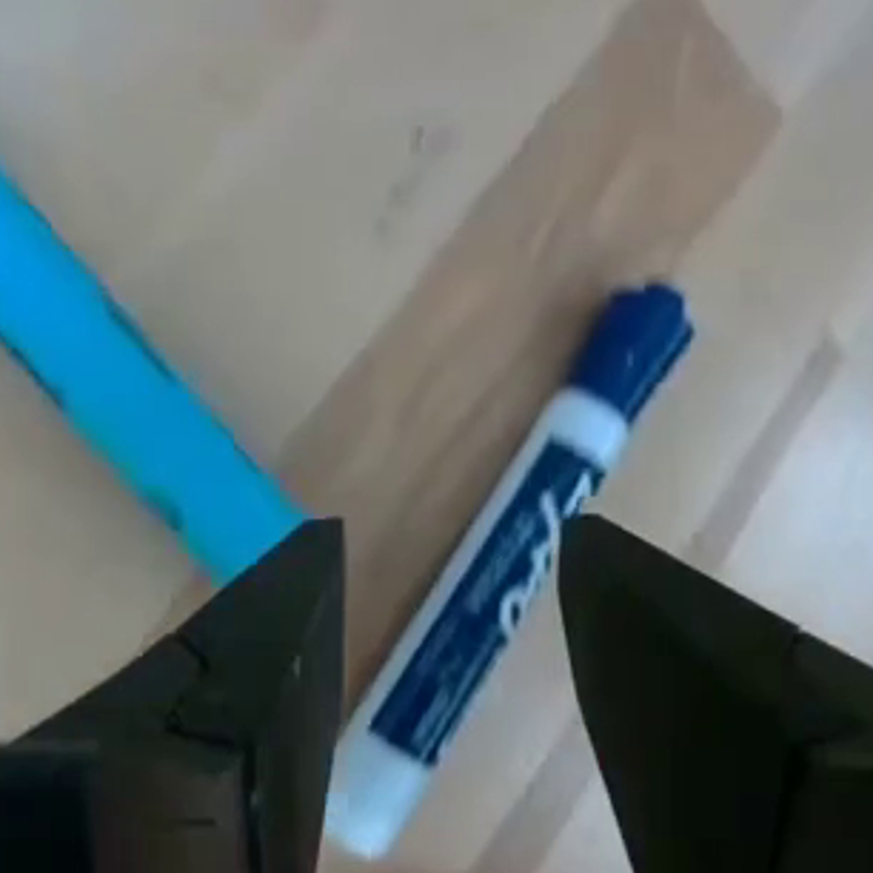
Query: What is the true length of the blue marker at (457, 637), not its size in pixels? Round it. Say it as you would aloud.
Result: five inches
